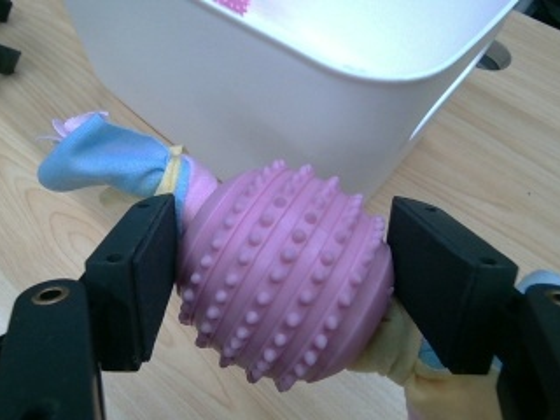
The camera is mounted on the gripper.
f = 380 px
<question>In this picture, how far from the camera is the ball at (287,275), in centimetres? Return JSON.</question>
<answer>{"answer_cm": 8.6}</answer>
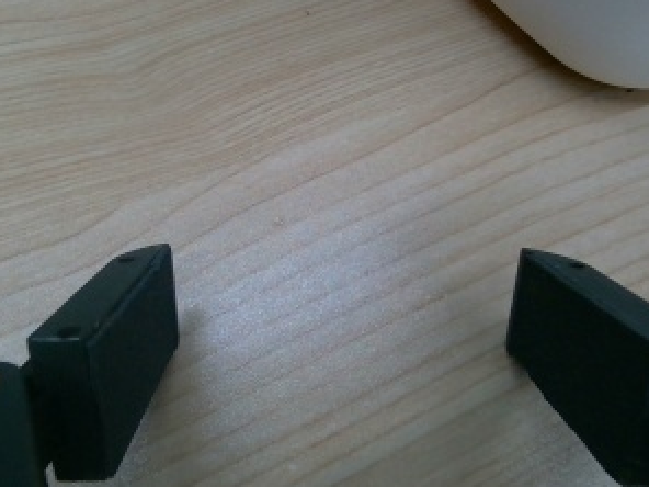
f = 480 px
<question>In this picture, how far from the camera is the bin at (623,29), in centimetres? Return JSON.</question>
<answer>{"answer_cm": 12.7}</answer>
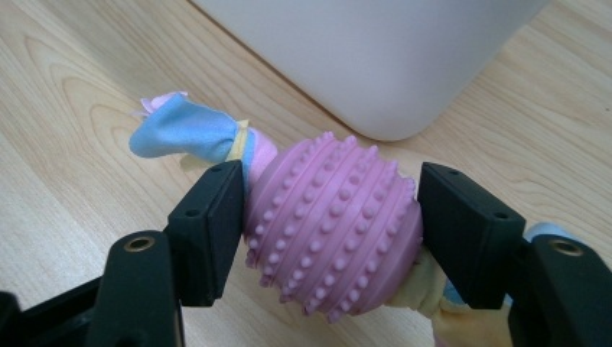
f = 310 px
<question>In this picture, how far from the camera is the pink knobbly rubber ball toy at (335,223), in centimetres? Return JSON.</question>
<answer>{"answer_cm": 8.5}</answer>
